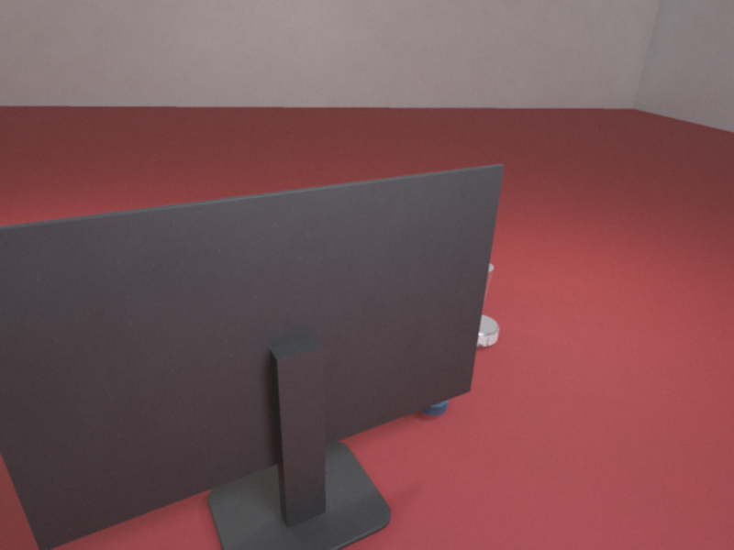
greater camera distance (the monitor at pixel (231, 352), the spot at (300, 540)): spot at (300, 540)
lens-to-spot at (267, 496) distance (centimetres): 70.5
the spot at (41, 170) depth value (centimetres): 218.3
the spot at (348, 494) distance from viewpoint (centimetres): 71.1
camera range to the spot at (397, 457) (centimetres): 78.7
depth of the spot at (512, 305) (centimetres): 123.3
